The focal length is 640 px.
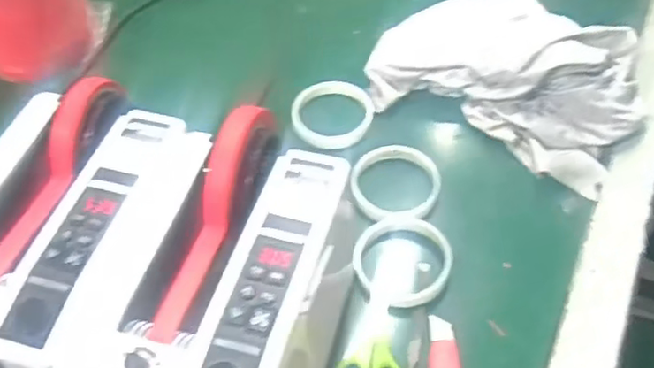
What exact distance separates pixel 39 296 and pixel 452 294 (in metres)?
0.329

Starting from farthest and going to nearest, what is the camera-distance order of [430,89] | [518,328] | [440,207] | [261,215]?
[430,89] > [440,207] > [518,328] > [261,215]

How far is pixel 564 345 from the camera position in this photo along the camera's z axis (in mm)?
526

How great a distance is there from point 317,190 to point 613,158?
0.342m

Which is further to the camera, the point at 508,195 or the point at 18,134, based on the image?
the point at 508,195

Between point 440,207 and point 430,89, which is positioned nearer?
point 440,207

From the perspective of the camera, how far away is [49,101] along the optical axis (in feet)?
1.733

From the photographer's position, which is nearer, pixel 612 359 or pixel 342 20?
pixel 612 359

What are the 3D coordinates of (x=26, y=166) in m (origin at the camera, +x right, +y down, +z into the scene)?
(-0.229, -0.013, 0.488)

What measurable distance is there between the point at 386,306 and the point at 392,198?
0.119 metres

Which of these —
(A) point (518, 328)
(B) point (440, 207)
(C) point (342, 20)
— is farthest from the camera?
(C) point (342, 20)

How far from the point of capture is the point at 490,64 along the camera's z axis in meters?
0.661

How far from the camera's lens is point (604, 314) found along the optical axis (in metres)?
0.537

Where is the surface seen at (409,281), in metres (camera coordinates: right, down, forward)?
(0.072, 0.085, 0.559)

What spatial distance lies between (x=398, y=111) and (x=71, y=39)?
38.2 cm

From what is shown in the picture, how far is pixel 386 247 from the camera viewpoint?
57.8 centimetres

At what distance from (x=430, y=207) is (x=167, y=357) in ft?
1.021

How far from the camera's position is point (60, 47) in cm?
72.2

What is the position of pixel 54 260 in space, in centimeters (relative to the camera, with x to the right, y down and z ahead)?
(-18.0, 5.0, 42.4)

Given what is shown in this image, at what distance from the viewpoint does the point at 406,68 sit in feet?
2.291

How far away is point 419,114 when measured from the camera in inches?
26.92

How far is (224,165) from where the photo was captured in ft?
1.482

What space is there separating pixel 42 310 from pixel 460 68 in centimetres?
46.6
